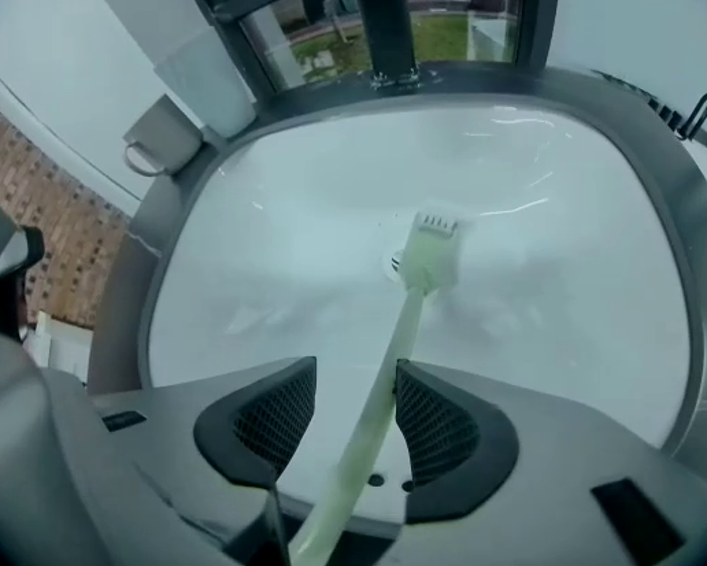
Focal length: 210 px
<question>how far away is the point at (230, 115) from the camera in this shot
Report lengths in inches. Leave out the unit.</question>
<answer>8</answer>
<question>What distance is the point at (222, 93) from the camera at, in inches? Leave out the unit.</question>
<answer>6</answer>
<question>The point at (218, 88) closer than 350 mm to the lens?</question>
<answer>Yes</answer>
